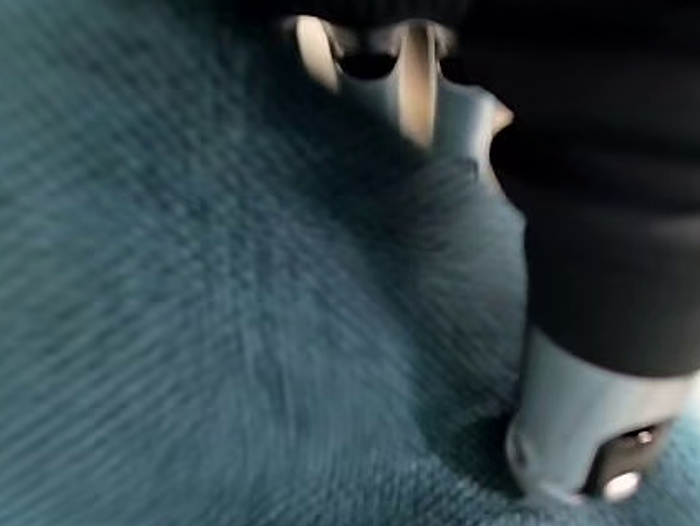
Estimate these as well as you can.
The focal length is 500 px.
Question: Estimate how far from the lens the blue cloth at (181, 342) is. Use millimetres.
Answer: 103mm

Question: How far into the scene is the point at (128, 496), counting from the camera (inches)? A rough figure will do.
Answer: 4in

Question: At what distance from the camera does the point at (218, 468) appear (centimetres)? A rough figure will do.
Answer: 10cm

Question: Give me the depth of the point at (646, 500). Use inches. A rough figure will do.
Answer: 3in

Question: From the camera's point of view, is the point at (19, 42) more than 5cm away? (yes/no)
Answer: yes

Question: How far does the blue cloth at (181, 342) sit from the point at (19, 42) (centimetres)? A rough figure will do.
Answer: 6cm

